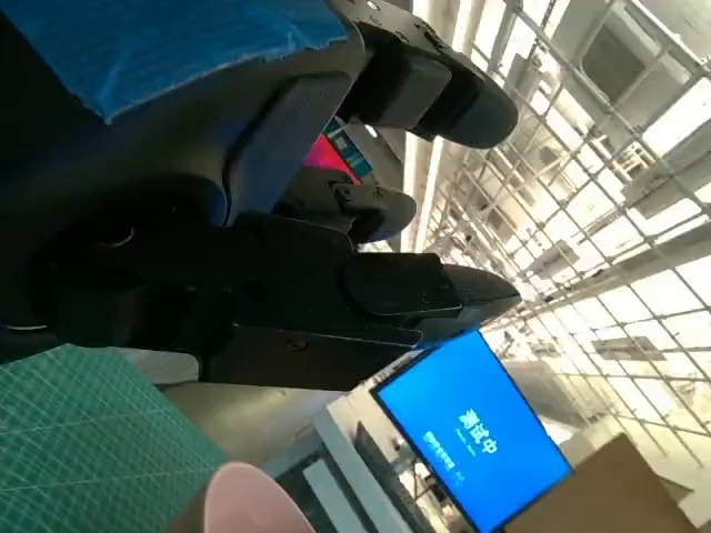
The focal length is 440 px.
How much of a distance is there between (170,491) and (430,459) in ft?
2.984

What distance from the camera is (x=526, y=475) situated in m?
1.197

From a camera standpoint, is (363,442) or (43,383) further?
(363,442)

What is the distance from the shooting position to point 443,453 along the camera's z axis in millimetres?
1178

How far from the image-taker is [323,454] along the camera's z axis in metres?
1.067

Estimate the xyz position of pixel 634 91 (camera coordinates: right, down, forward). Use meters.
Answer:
(1.529, -0.969, 2.348)

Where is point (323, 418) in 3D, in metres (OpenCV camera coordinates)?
(-0.074, 0.365, 1.068)

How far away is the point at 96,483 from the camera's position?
32.5 centimetres

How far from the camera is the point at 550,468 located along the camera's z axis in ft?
3.962

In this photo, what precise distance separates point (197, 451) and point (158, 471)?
0.091 m

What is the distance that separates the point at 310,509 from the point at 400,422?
1.028 feet

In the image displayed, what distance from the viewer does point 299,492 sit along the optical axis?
1.043 m

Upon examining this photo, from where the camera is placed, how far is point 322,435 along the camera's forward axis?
3.458 feet

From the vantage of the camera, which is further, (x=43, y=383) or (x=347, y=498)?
(x=347, y=498)

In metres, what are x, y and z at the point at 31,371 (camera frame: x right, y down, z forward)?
(-0.250, 0.079, 0.334)

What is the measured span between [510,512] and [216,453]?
0.985 m

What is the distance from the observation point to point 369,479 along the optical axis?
1.013 metres

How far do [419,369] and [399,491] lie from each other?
1.021ft

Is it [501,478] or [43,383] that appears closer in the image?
[43,383]

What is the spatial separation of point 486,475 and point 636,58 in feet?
7.368

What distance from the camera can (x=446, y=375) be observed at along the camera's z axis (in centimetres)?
119.9
